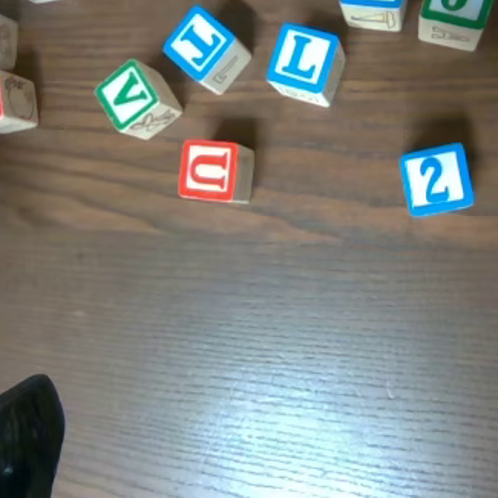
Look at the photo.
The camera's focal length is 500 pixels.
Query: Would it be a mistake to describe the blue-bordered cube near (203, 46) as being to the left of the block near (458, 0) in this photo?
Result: no
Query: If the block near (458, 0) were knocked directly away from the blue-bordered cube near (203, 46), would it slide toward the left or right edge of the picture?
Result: right
